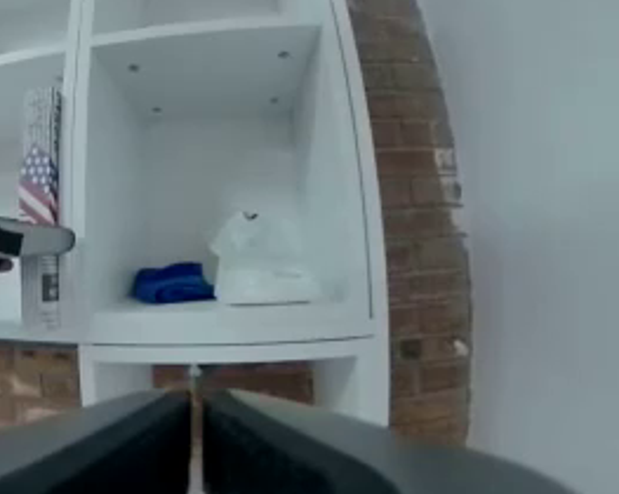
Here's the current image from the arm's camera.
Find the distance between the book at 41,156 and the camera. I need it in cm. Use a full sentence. From where the picture was taken, the book at 41,156 is about 27.4 cm away.
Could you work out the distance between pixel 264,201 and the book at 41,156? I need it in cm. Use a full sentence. The distance of pixel 264,201 from the book at 41,156 is about 34.7 cm.
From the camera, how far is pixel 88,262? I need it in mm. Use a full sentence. From the viewpoint of this photo, pixel 88,262 is 298 mm away.
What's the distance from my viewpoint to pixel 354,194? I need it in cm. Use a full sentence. From the lens, pixel 354,194 is about 34.4 cm away.
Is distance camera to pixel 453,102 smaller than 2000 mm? yes
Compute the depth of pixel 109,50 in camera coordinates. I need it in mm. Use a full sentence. The range from the camera to pixel 109,50 is 310 mm.
